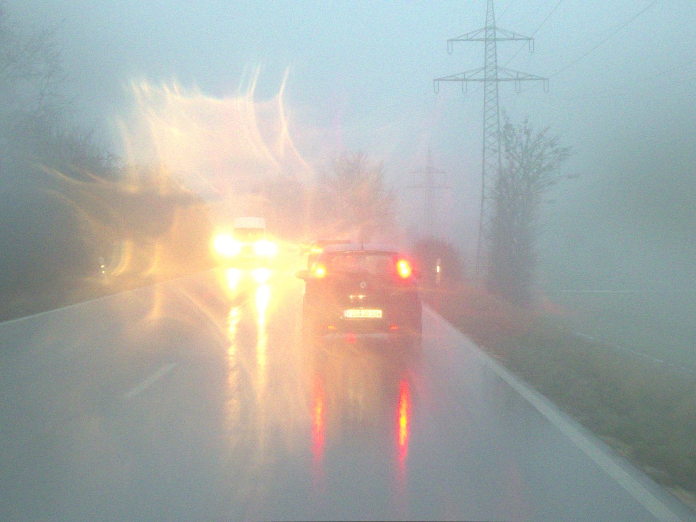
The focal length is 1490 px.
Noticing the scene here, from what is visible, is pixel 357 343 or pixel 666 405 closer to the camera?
pixel 666 405

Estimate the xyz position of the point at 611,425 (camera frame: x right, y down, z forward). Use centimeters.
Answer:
(217, 134, 1220)

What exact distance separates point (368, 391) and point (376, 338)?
0.70 metres

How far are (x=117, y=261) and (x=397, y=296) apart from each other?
23.6m

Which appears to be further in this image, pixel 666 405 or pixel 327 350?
pixel 327 350

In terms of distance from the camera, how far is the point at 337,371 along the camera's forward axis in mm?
19640

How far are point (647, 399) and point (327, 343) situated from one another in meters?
6.67

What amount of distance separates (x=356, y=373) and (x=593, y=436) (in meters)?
8.23

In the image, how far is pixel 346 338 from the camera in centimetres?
1963

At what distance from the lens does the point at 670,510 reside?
27.7 feet

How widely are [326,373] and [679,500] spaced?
36.1 ft

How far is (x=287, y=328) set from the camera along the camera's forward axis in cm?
1963

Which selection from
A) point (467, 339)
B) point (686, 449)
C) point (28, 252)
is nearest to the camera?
point (686, 449)

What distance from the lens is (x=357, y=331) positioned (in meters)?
19.5

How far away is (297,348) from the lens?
19.5 meters

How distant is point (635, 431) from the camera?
11.6 meters

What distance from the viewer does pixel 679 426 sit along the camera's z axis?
11643mm

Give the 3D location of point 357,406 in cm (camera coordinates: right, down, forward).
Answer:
(12, 189, 1959)

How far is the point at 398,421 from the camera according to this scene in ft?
64.0

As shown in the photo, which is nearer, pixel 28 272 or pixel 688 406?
pixel 688 406

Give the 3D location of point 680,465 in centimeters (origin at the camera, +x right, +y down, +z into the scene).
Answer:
(223, 137, 999)

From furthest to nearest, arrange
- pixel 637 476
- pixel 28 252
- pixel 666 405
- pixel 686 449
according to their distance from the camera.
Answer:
pixel 28 252 → pixel 666 405 → pixel 686 449 → pixel 637 476

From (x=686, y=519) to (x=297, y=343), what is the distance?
11568mm
